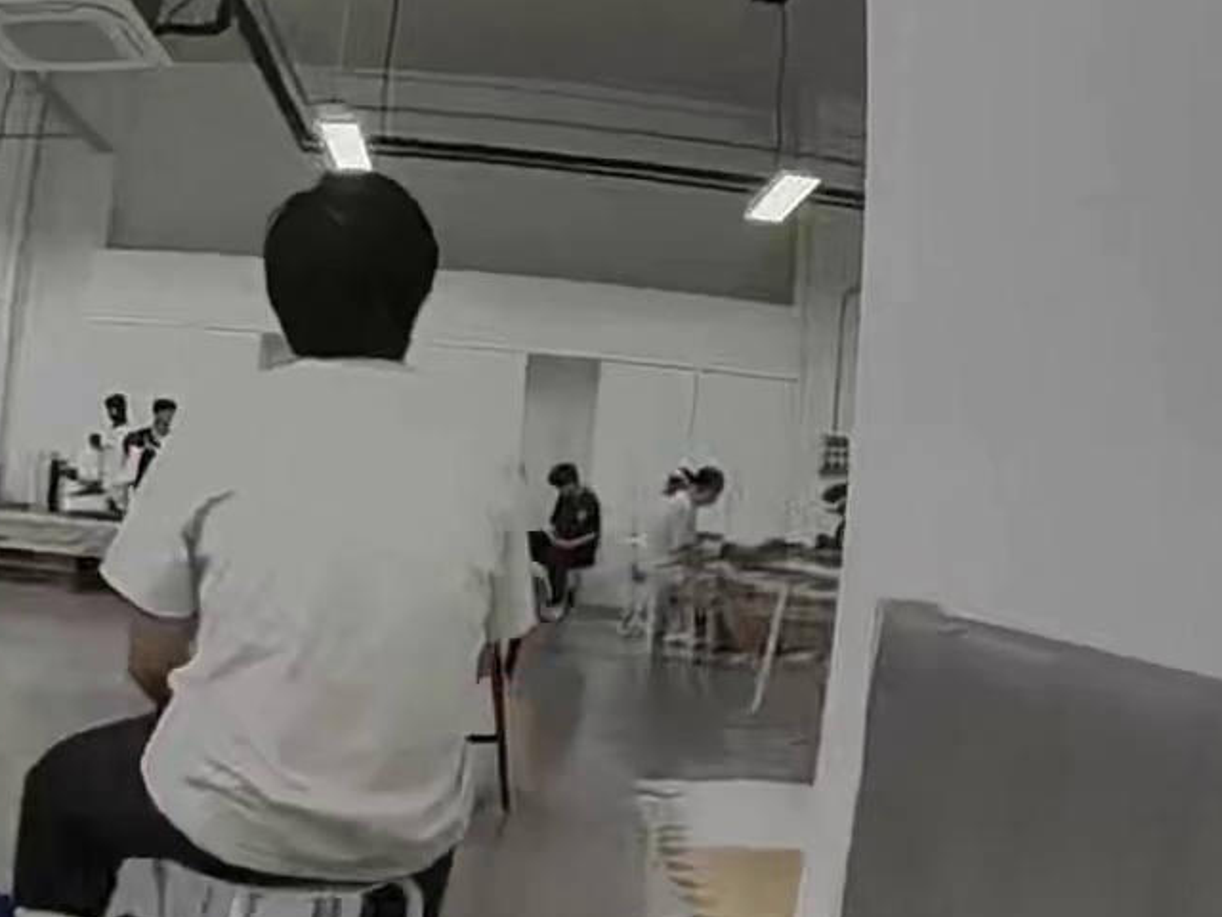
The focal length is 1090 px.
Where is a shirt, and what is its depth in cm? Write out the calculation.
Position in the image: (331, 520)
Opposite edges: (278, 366), (375, 875)
Apparent span = sqrt((375 - 278)^2 + (875 - 366)^2) = 518 px
Real span: about 58.4 cm
Depth = focal length * real span / apparent span = 1090 * 58.4 / 518 = 122.9 cm
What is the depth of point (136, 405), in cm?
866.5
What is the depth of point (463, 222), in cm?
873.6
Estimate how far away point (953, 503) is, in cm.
111.1
